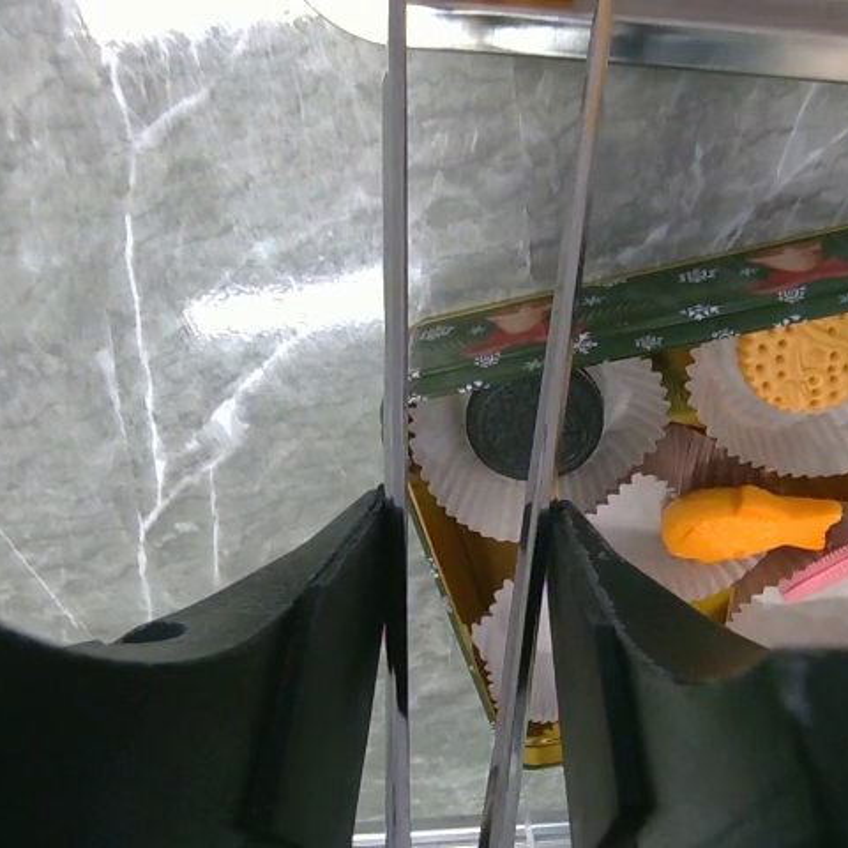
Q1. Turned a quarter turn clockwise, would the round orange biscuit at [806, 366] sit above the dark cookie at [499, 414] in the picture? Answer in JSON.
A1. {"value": "no"}

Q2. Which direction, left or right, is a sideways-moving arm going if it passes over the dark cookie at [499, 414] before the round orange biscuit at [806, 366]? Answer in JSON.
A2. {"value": "right"}

